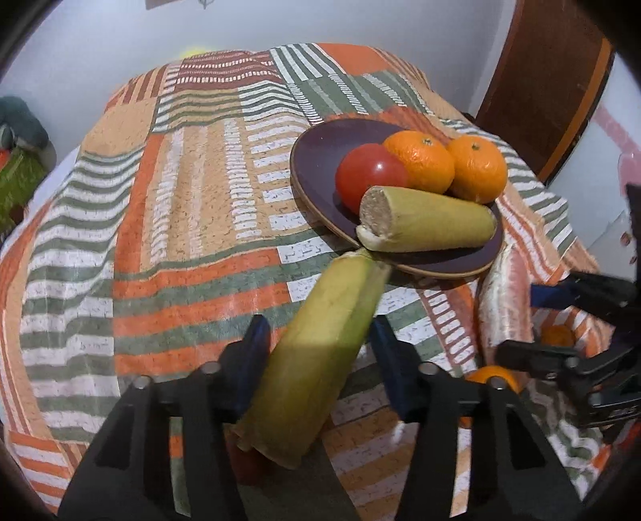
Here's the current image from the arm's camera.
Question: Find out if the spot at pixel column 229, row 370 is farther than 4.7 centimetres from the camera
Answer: Yes

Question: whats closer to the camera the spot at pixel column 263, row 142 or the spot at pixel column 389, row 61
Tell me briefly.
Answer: The spot at pixel column 263, row 142.

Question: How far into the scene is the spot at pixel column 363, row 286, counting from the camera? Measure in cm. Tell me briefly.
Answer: Around 11.4 centimetres.

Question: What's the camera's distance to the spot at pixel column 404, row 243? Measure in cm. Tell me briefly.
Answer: Roughly 11.4 centimetres.

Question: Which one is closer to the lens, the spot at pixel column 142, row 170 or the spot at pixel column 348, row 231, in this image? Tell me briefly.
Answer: The spot at pixel column 348, row 231.

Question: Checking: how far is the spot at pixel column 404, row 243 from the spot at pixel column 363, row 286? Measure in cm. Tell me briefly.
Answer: Estimated: 2.9 centimetres.

